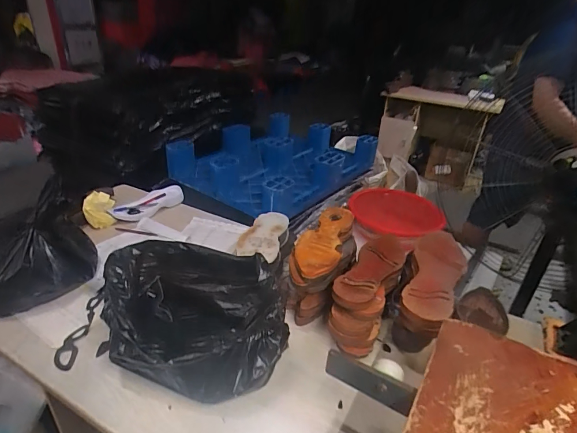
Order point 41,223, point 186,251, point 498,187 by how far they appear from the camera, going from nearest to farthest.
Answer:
point 186,251 → point 41,223 → point 498,187

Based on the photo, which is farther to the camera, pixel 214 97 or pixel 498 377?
pixel 214 97

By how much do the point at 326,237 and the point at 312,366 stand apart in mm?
285

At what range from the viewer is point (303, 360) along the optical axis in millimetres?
750

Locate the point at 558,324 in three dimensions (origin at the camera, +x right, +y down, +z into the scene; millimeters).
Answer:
(1369, 546, 1940)

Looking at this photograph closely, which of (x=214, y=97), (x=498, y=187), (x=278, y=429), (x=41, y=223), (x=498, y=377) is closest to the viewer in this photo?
(x=498, y=377)

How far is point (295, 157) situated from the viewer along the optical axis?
1874 mm

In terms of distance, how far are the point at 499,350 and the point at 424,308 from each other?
0.511 feet

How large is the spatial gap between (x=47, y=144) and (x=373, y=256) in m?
1.733

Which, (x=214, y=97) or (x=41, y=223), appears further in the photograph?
(x=214, y=97)

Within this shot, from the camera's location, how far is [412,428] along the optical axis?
0.446 meters

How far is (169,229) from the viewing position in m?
1.110

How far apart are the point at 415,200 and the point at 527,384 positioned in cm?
138.4

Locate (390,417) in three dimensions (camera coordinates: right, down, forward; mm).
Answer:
(177, 347, 650)

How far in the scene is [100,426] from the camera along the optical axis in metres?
0.613

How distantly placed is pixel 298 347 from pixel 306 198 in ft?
2.548

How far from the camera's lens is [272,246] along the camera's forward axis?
0.894 m

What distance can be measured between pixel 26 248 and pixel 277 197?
747mm

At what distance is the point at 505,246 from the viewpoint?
2342 millimetres

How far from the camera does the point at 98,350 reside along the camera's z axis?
73.0 cm

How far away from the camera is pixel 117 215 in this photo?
1.177m

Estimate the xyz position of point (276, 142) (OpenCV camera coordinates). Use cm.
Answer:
(-5.4, -32.9, 163.8)

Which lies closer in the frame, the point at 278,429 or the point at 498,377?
the point at 498,377
